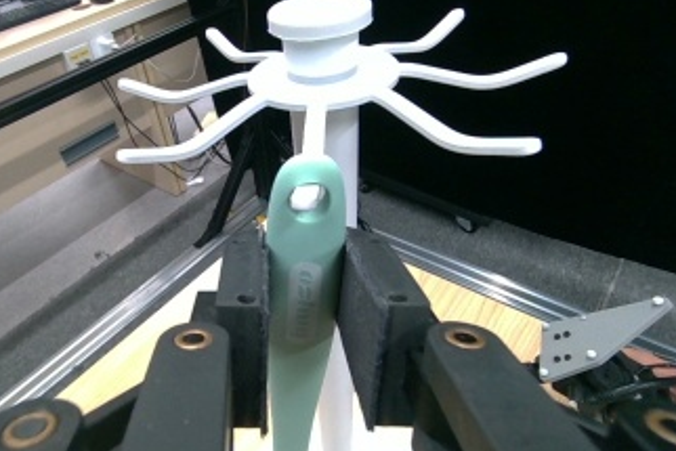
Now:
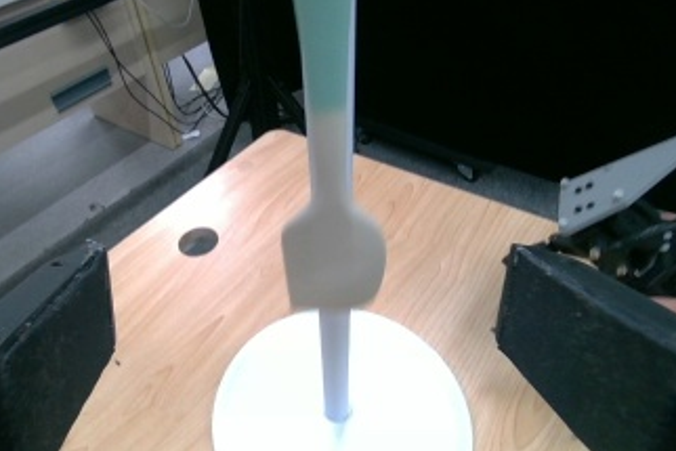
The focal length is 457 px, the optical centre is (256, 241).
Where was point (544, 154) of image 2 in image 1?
[541, 211]
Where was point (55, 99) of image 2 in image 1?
[64, 154]
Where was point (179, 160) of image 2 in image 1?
[183, 207]
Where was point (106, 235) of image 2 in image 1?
[111, 285]
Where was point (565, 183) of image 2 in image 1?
[551, 327]
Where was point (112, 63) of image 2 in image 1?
[119, 118]
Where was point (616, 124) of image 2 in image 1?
[609, 187]
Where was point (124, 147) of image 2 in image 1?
[130, 193]
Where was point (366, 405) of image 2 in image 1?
out of view
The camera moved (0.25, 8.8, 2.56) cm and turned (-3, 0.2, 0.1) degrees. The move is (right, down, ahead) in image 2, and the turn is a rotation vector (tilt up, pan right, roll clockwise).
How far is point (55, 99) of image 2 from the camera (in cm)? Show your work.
Same point in image 1: (64, 154)
Lens distortion: small
With the camera's turn undone = (64, 154) rotated by (3, -0.2, -0.1) degrees = (60, 129)
Shift in y = 129 − 99 = 30 px
Pixels from centre = 129 − 241 = -112 px
Depth = (focal length × move down − pixels from centre × move ahead) / shift = (457 × 8.8 − (-112) × 2.56) / 30 = (4021.6 − (-286.72)) / 30 = 4308.32 / 30 = 143.6 cm
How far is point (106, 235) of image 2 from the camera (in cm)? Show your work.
Same point in image 1: (111, 285)
Lens distortion: small
With the camera's turn undone = (111, 285) rotated by (3, -0.2, -0.1) degrees = (110, 261)
Shift in y = 261 − 235 = 26 px
Pixels from centre = 261 − 241 = 20 px
Depth = (focal length × move down − pixels from centre × move ahead) / shift = (457 × 8.8 − 20 × 2.56) / 26 = (4021.6 − 51.2) / 26 = 3970.4 / 26 = 152.7 cm
